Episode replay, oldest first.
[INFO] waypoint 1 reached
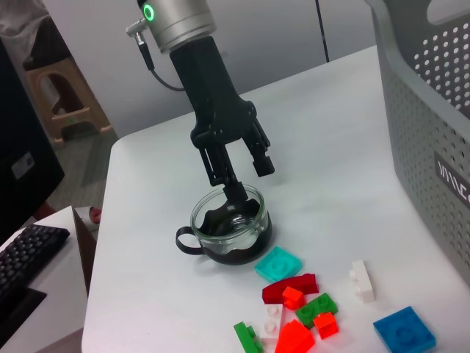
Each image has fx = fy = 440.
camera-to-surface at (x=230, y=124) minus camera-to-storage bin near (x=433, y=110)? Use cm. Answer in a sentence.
The distance from the camera to the surface at (x=230, y=124) exceeds that to the storage bin near (x=433, y=110) by 12.5cm.
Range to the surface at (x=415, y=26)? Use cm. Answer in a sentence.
In camera coordinates, the surface at (x=415, y=26) has a depth of 40.2cm.
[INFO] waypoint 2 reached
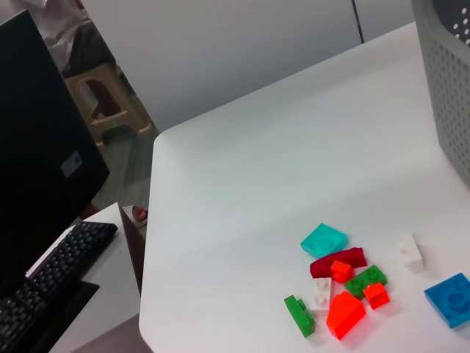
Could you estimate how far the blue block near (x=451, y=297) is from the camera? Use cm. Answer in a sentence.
From the lens, the blue block near (x=451, y=297) is about 32.5cm away.
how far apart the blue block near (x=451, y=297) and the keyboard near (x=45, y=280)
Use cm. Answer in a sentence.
Going straight from the blue block near (x=451, y=297) to the keyboard near (x=45, y=280) covers 74.6cm.
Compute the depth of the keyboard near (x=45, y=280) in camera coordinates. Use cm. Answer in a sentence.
From the viewpoint of this photo, the keyboard near (x=45, y=280) is 84.9cm away.
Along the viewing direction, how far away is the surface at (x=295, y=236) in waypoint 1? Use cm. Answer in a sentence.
In camera coordinates, the surface at (x=295, y=236) in waypoint 1 has a depth of 43.8cm.
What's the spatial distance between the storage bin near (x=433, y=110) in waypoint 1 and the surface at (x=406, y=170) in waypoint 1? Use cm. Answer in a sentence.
Measured point to point, the storage bin near (x=433, y=110) in waypoint 1 and the surface at (x=406, y=170) in waypoint 1 are 12.8cm apart.
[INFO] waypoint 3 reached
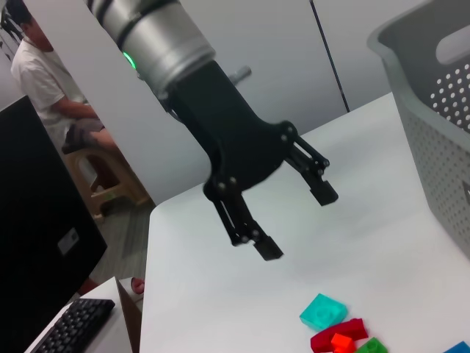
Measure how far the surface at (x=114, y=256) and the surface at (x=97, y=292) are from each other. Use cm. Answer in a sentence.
Measured point to point, the surface at (x=114, y=256) and the surface at (x=97, y=292) are 126.1cm apart.
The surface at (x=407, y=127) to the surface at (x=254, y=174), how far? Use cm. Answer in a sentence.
The distance from the surface at (x=407, y=127) to the surface at (x=254, y=174) is 14.1cm.
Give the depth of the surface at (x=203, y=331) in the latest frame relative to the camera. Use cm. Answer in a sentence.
Measured from the camera, the surface at (x=203, y=331) in the latest frame is 46.3cm away.
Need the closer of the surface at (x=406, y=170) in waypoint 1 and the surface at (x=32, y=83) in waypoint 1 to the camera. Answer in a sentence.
The surface at (x=406, y=170) in waypoint 1 and the surface at (x=32, y=83) in waypoint 1 differ in depth, and the closer of them is the surface at (x=406, y=170) in waypoint 1.
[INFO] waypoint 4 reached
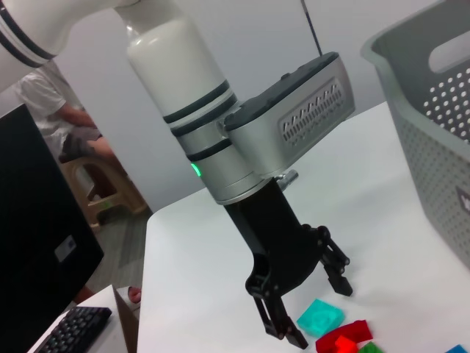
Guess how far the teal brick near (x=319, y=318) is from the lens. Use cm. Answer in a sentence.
Looking through the camera, the teal brick near (x=319, y=318) is about 40.5cm away.
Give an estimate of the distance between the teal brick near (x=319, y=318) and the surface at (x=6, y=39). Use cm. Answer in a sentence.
The teal brick near (x=319, y=318) and the surface at (x=6, y=39) sit about 33.3cm from each other.
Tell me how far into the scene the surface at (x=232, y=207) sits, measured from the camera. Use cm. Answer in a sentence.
Measured from the camera, the surface at (x=232, y=207) is 34.4cm away.
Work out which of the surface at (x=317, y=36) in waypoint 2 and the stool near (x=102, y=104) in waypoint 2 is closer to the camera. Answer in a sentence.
Out of the surface at (x=317, y=36) in waypoint 2 and the stool near (x=102, y=104) in waypoint 2, closest to the camera is the surface at (x=317, y=36) in waypoint 2.
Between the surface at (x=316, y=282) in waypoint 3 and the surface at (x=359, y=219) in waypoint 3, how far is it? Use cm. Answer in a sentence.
The 3D distance between the surface at (x=359, y=219) in waypoint 3 and the surface at (x=316, y=282) in waypoint 3 comes to 9.5cm.
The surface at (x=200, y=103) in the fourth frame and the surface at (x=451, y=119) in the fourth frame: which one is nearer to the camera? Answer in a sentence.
Between the surface at (x=200, y=103) in the fourth frame and the surface at (x=451, y=119) in the fourth frame, the one closer to the camera is the surface at (x=200, y=103) in the fourth frame.
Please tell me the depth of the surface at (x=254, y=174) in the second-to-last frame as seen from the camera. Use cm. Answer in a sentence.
The surface at (x=254, y=174) in the second-to-last frame has a depth from the camera of 35.8cm.
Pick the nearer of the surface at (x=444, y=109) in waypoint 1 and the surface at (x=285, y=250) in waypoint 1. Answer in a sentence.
Comparing the surface at (x=444, y=109) in waypoint 1 and the surface at (x=285, y=250) in waypoint 1, the smaller distance from the camera belongs to the surface at (x=444, y=109) in waypoint 1.
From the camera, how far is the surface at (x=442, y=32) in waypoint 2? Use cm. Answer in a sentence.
The z-distance from the camera to the surface at (x=442, y=32) in waypoint 2 is 31.4cm.
